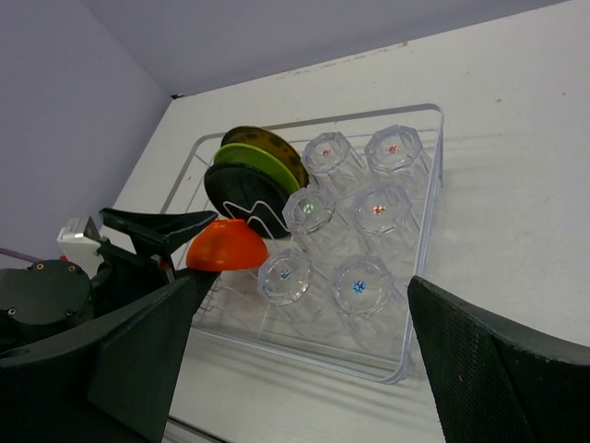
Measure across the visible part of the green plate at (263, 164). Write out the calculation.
Physical size ≈ 11.7 cm
Edge pixels: (219, 149), (295, 178)
Apparent size = √((295 − 219)² + (178 − 149)²) = 81 px
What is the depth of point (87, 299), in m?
0.279
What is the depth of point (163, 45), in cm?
89.8
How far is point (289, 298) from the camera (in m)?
0.367
